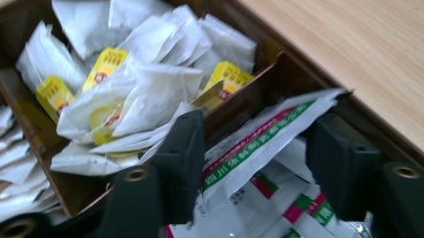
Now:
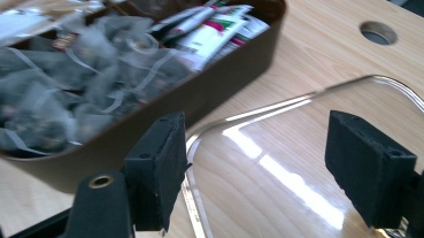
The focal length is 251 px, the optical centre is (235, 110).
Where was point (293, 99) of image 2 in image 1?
out of view
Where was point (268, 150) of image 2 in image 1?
out of view
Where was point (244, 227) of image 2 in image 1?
out of view
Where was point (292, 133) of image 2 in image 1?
out of view
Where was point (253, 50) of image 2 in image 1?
out of view
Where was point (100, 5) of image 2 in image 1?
hidden
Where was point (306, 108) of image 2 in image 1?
out of view
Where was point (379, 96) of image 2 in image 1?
out of view
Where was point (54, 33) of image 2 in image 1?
out of view
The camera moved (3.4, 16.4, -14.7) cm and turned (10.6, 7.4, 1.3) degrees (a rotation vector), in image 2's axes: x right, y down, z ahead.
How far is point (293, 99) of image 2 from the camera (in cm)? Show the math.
Match in image 1: out of view, so can't triangulate
Estimated depth: about 25.1 cm
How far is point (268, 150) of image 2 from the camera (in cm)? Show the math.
Match in image 1: out of view, so can't triangulate
Estimated depth: about 21.7 cm
